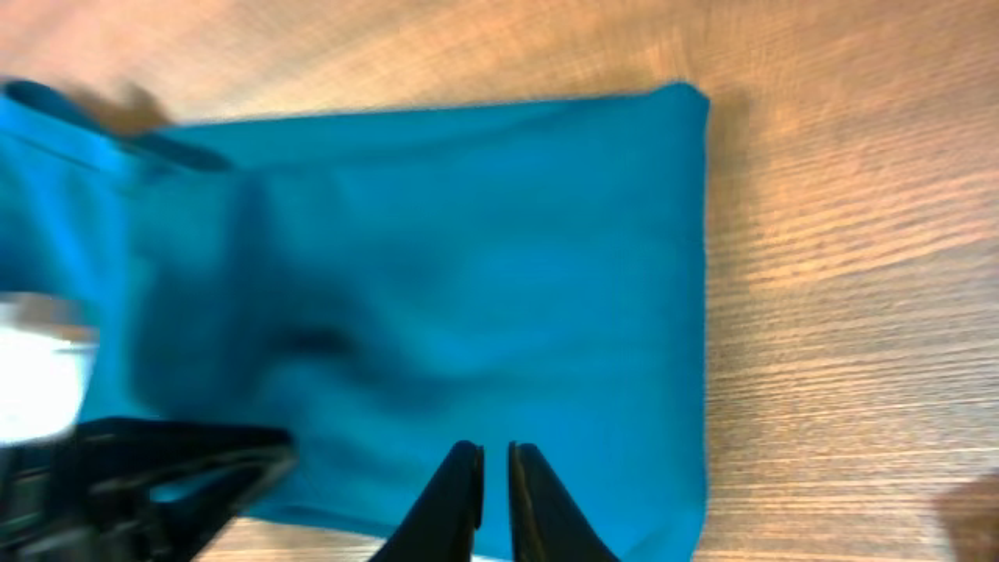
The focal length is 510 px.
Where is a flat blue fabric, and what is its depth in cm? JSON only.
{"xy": [470, 266], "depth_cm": 21.6}
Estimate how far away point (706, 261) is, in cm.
18.8
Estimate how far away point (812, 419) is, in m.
0.18
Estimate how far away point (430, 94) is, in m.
0.22
